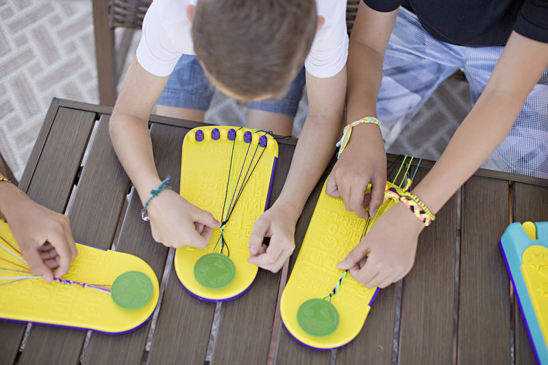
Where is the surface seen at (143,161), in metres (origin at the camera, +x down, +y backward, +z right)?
(-0.04, -0.75, -0.25)

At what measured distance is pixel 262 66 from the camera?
1.78 ft

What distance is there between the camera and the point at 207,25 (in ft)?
1.75

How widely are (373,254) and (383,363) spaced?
182 mm

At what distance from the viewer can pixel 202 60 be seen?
0.58m

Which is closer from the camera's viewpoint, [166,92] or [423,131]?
[166,92]

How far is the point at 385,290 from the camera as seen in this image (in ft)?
2.31

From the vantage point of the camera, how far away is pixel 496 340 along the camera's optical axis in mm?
684

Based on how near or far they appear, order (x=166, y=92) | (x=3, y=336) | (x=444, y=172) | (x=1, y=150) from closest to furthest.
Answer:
1. (x=3, y=336)
2. (x=444, y=172)
3. (x=166, y=92)
4. (x=1, y=150)

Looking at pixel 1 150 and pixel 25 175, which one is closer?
pixel 25 175

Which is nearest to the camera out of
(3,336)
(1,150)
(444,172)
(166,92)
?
(3,336)

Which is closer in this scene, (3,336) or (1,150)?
(3,336)

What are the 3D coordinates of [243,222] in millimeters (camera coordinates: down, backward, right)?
(77, -742, -58)

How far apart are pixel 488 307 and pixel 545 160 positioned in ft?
1.61

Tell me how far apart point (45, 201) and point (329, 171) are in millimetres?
560

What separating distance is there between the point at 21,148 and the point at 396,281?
1.41 metres

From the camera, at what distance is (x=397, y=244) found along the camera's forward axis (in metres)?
0.71

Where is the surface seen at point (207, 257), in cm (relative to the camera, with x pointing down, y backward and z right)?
(13, -70, -12)

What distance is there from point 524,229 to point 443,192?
6.4 inches

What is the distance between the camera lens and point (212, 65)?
1.84 feet

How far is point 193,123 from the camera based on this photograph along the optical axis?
84 centimetres

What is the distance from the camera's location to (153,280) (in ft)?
2.25

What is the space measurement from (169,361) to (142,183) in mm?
318
